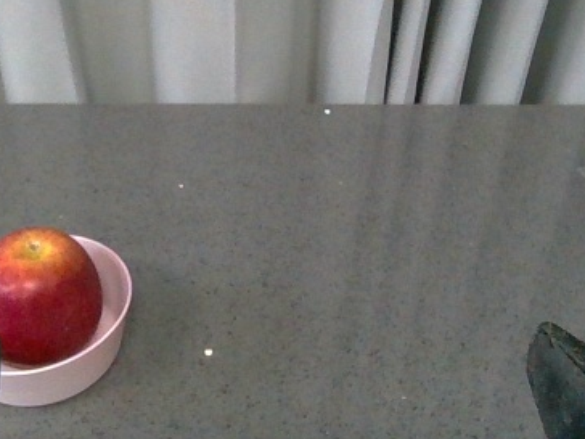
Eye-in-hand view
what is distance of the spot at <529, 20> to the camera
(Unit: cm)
67.2 centimetres.

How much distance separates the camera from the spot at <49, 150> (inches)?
23.6 inches.

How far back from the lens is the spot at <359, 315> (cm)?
44.7 centimetres.

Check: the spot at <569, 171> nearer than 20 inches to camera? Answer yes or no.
No.

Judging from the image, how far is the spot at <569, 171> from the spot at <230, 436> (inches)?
17.0 inches.

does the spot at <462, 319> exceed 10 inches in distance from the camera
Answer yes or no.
Yes.

